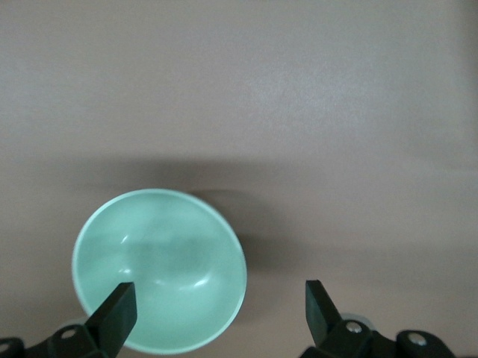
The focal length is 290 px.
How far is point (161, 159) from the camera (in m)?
0.257
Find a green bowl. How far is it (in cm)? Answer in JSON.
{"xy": [160, 239], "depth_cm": 26.3}
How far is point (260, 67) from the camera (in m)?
0.241
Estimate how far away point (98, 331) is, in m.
0.113
